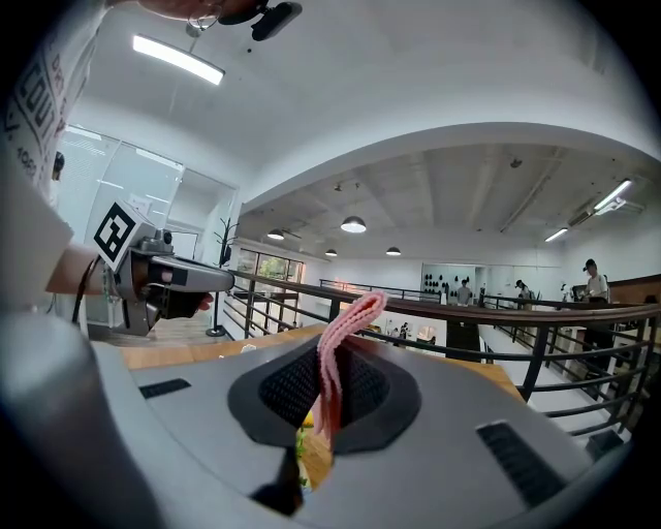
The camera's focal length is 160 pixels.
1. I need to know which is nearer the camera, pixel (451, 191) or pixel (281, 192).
pixel (281, 192)
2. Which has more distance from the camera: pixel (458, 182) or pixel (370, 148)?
pixel (458, 182)
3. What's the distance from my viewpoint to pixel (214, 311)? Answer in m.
1.93 m
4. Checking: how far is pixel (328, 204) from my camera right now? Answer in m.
4.78 m
